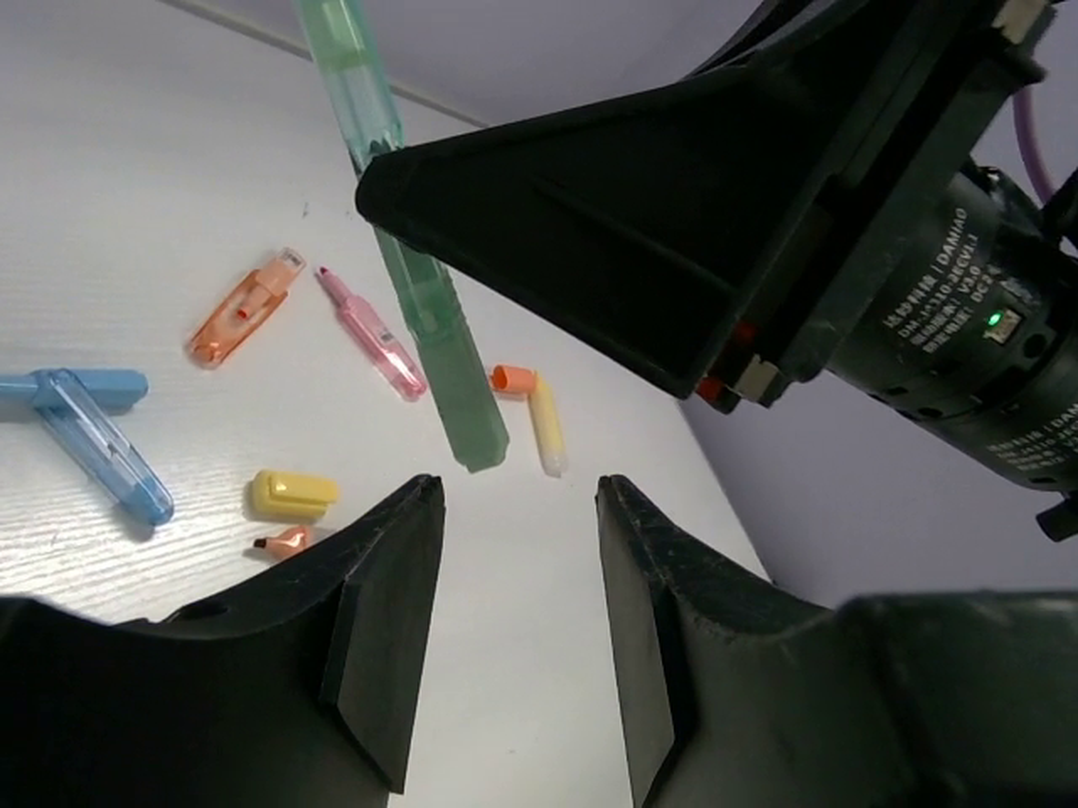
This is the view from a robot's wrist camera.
Does the yellow highlighter located at [278, 492] measure over 4 cm across?
no
relative to the camera, is the green highlighter located at [334, 26] farther or closer than the pink highlighter located at [357, 315]?
closer
The pink highlighter located at [357, 315] remains still. In the picture, must the yellow highlighter located at [278, 492] travel down or up to get to it?
up
The spot occupied by the green highlighter located at [334, 26] is where the yellow highlighter located at [278, 492] needs to end up; what move in the camera's left/right, up/down and forward/back directions gets it there? I need it in cm.
right: 10.1 cm, up: 12.0 cm, back: 22.3 cm
